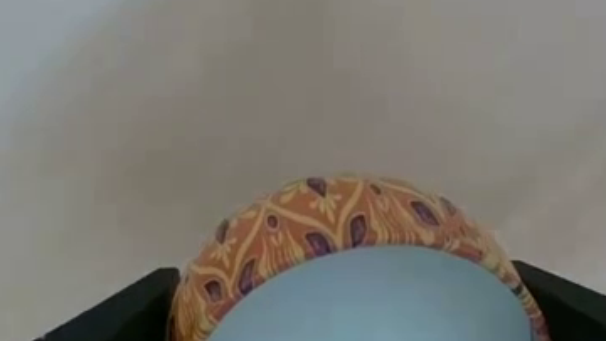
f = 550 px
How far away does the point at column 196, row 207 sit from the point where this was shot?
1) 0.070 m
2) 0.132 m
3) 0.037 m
2

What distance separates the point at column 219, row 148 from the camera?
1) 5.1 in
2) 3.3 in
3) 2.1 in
1

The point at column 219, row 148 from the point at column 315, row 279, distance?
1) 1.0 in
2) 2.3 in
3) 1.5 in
2

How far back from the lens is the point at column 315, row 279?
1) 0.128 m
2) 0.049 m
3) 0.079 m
3

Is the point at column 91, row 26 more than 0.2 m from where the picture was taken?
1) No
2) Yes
1

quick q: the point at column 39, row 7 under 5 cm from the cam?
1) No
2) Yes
1

